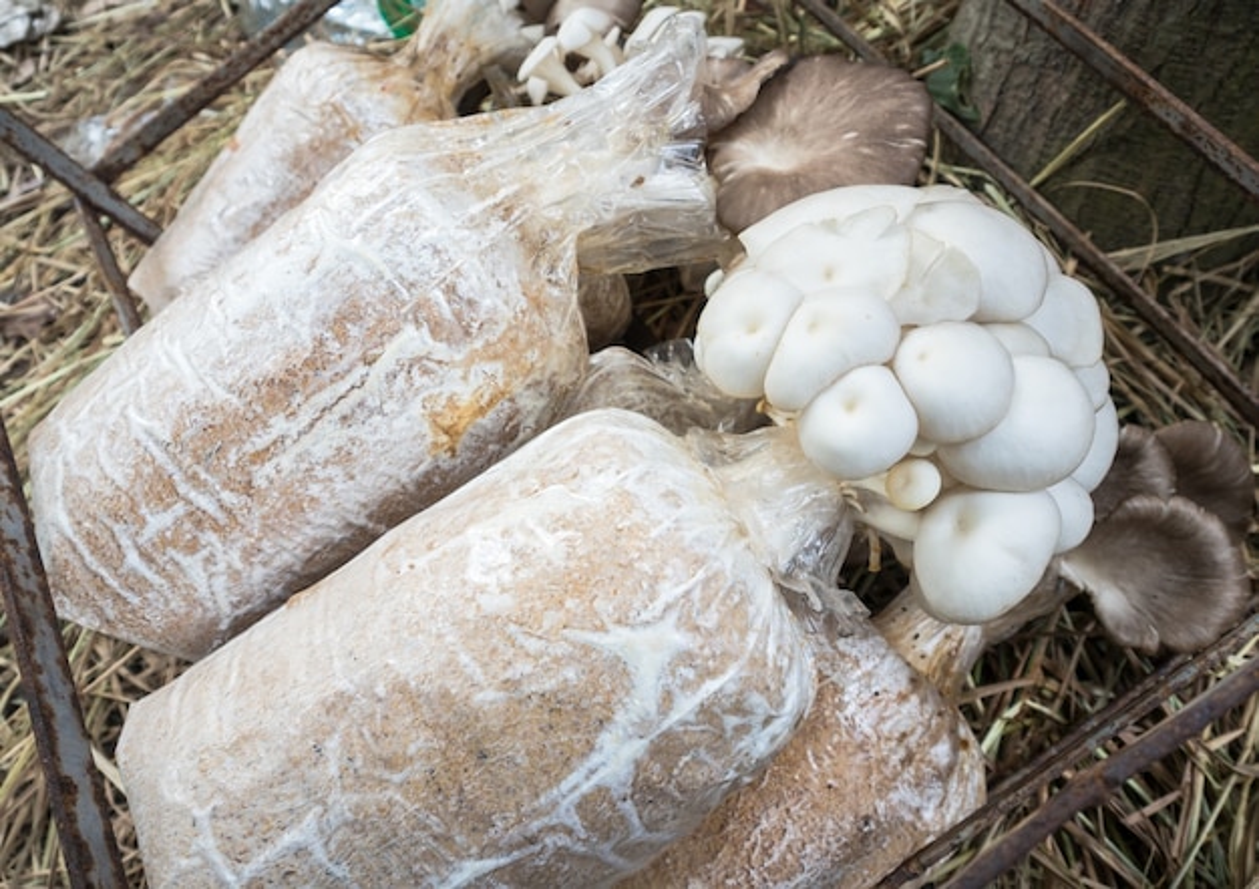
From the look of it, the brown mushroom cap at column 819, row 135 is 62 centimeters from the camera.
The camera is separated from the plastic mushroom grow bag at column 363, row 352 by 56 centimeters.
As the crow flies, the white oyster mushroom cluster at column 926, row 379 to the brown mushroom cap at column 819, row 135 is 14 centimeters.
The depth at the grey oyster mushroom at column 1169, row 540 is 60 centimeters.
Relative to the camera, the point at column 1058, row 409 sits at a depth of 52 centimeters.
The vector from the point at column 477, row 292 to the plastic mushroom grow bag at column 363, row 352 has a length of 4 centimeters.
From the point at column 449, row 704 to the grey oyster mushroom at column 1169, row 540 it is 27 centimeters.
